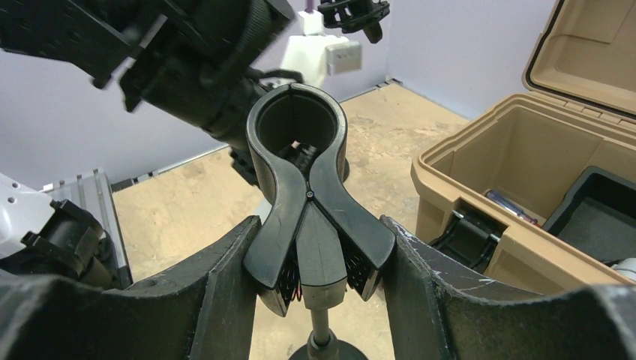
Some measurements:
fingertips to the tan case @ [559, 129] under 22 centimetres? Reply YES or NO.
NO.
